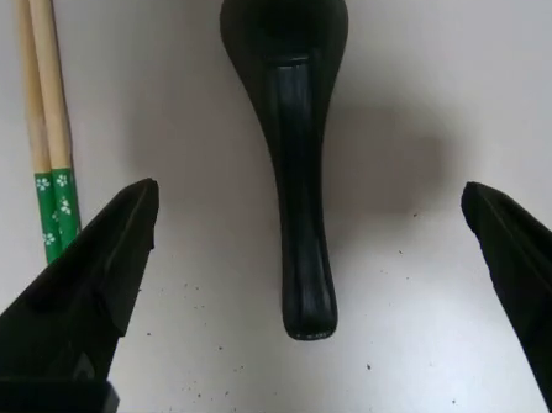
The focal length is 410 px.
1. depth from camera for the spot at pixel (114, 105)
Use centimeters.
17.2 cm.
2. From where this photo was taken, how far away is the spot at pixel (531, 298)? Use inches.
3.6 in.
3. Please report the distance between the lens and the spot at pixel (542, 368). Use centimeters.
8.9 cm.
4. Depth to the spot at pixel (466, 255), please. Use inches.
6.8 in.
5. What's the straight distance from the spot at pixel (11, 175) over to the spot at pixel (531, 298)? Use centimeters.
19.5 cm.
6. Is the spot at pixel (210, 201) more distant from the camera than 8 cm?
Yes.
